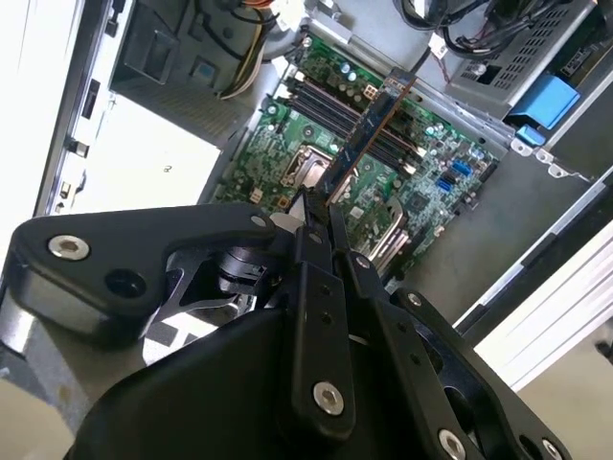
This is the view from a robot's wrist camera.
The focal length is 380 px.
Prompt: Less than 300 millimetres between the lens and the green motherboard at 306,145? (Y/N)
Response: N

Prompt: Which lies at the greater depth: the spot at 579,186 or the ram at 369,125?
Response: spot at 579,186

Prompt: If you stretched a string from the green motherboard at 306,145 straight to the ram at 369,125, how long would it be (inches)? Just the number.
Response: 9.8

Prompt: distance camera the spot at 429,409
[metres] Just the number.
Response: 0.069

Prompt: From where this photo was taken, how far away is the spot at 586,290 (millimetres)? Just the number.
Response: 511

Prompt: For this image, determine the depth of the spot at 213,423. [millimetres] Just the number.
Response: 57

